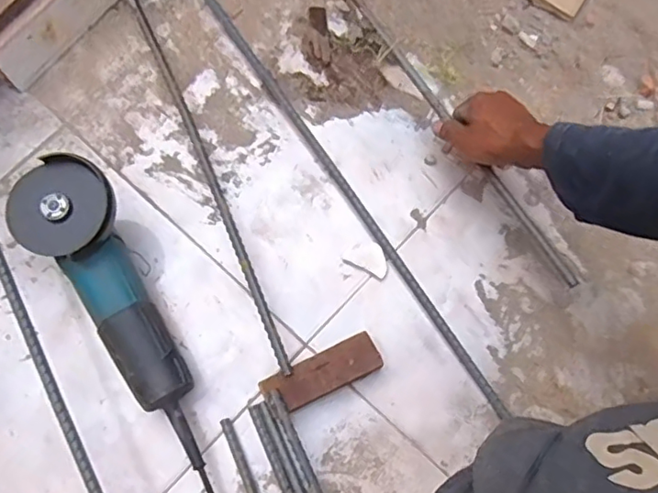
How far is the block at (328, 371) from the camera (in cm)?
61.6
